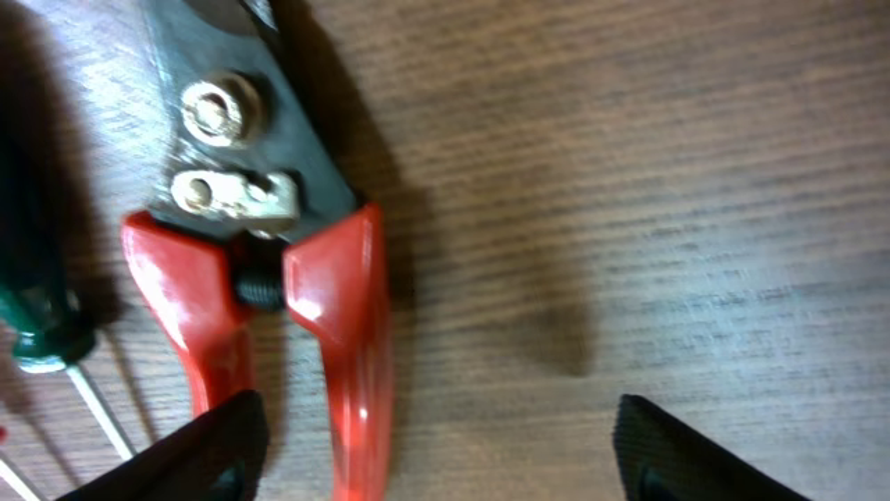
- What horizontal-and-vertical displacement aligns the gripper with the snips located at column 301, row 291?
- Left 2.7 cm, up 2.7 cm.
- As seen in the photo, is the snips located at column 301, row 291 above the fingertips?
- Yes.
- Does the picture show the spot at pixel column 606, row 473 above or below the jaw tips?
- Below.
